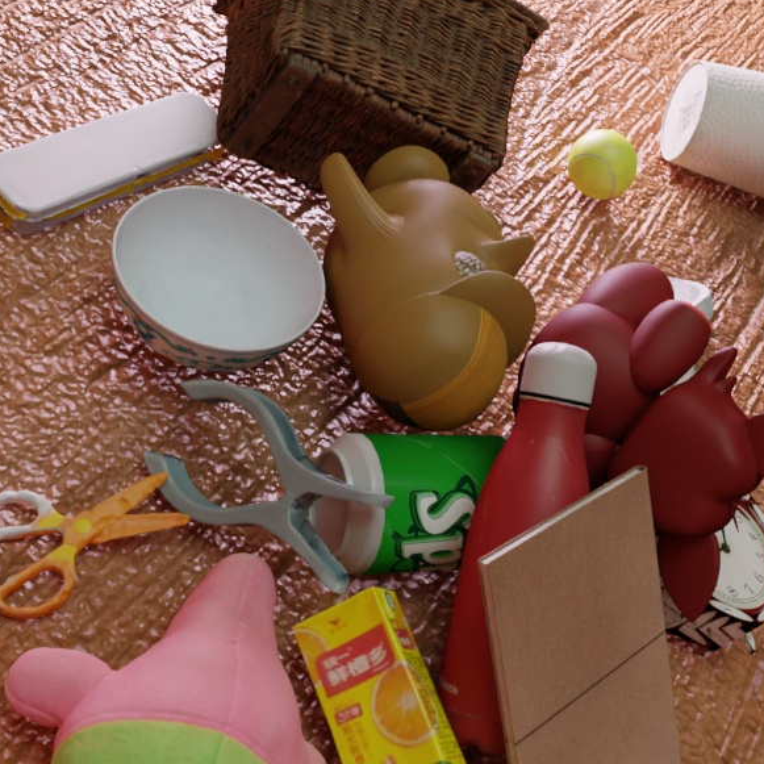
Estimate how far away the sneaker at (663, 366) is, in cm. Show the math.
Edge pixels: (699, 283), (626, 436)
Actual size across the view ≈ 13.7 cm
Size in pixels = √((699 - 626)² + (436 - 283)²) = 170 px
Focal length ≈ 1210 px
Distance = focal length · actual size / size in pixels = 1210 · 13.7 / 170 = 97.5 cm
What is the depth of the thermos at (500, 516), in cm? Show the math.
Edge pixels: (583, 349), (456, 737)
Actual size across the view ≈ 24.3 cm
Size in pixels = √((583 - 456)² + (737 - 349)²) = 408 px
Distance = focal length · actual size / size in pixels = 1210 · 24.3 / 408 = 72.1 cm
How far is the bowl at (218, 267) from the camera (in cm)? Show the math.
Edge pixels: (114, 278), (324, 278)
Actual size across the view ≈ 14.4 cm
Size in pixels = 324 - 114 = 210 px
Distance = focal length · actual size / size in pixels = 1210 · 14.4 / 210 = 83.0 cm
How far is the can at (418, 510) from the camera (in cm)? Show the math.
Edge pixels: (311, 521), (504, 440)
Actual size across the view ≈ 13.5 cm
Size in pixels = √((504 - 311)² + (521 - 440)²) = 209 px
Distance = focal length · actual size / size in pixels = 1210 · 13.5 / 209 = 78.2 cm
